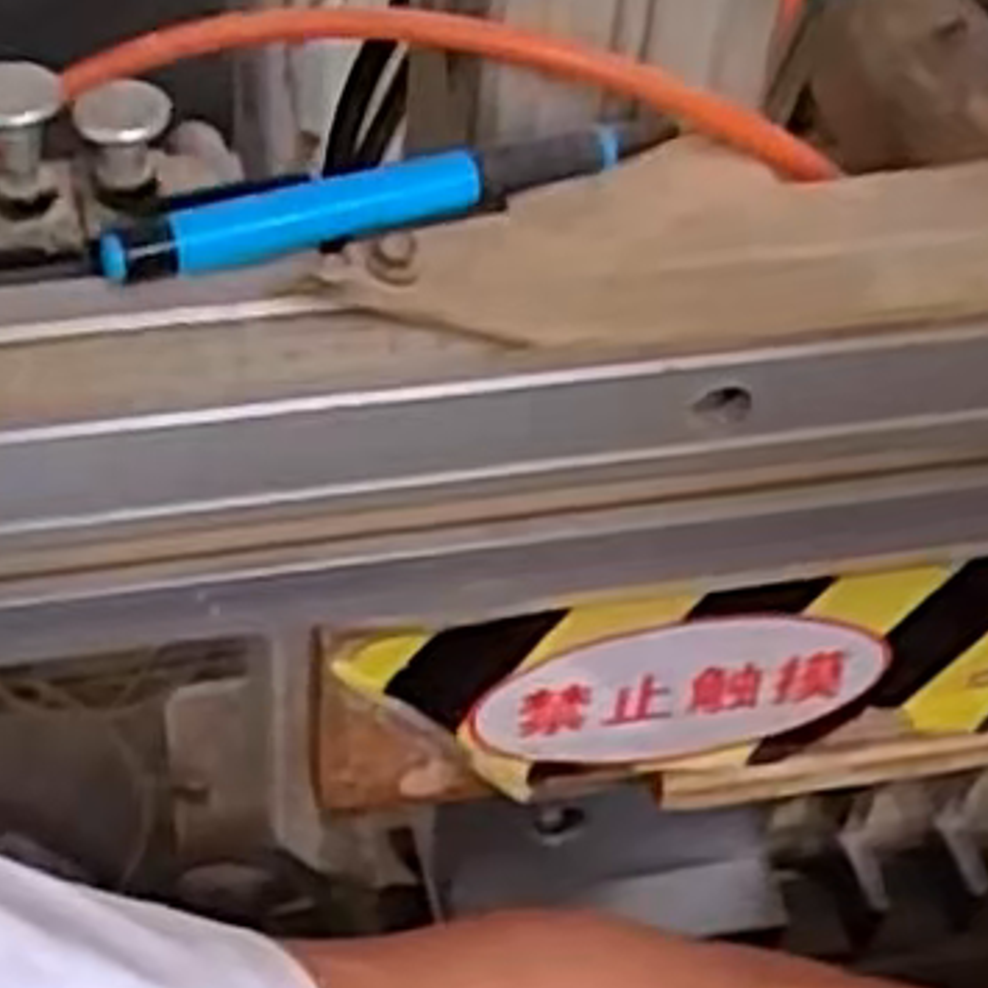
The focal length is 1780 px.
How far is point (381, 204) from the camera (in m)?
0.36
